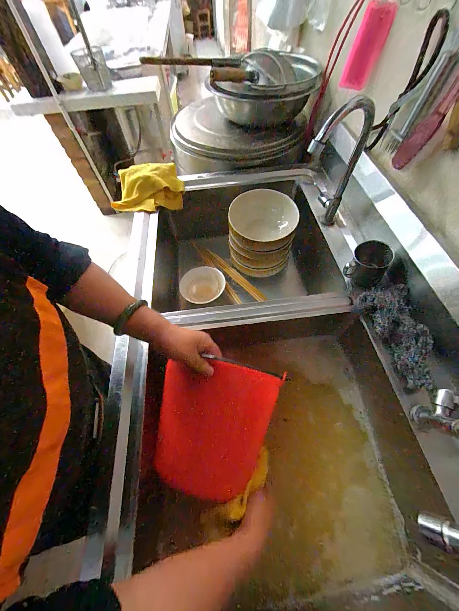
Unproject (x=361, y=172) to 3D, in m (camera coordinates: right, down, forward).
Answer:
(0.308, -0.309, 0.538)

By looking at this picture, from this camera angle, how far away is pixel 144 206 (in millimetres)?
710

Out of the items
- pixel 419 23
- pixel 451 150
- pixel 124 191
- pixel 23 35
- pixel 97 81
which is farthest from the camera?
pixel 97 81

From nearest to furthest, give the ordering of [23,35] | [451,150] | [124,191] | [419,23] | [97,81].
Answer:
1. [451,150]
2. [419,23]
3. [124,191]
4. [23,35]
5. [97,81]

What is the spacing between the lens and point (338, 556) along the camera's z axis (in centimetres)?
42.0

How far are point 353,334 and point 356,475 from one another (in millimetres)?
293

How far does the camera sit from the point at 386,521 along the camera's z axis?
0.44 meters

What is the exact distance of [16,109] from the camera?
1396 millimetres

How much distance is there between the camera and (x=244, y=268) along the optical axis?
0.77m

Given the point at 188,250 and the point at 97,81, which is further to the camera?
the point at 97,81

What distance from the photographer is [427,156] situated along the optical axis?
16.43 inches

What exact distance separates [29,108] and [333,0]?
65.25 inches

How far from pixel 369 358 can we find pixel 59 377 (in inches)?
22.62

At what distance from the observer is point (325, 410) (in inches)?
21.38

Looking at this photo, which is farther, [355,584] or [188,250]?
[188,250]

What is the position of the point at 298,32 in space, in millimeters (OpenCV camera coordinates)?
(278, -1096, 926)

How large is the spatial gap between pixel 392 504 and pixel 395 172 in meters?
0.66

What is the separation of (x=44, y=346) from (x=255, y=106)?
0.94m

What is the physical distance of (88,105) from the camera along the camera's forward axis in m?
1.49

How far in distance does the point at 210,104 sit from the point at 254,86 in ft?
1.47

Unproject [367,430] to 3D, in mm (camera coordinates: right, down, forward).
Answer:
(303, 277, 510)

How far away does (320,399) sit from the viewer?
1.818 feet

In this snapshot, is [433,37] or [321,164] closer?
[433,37]
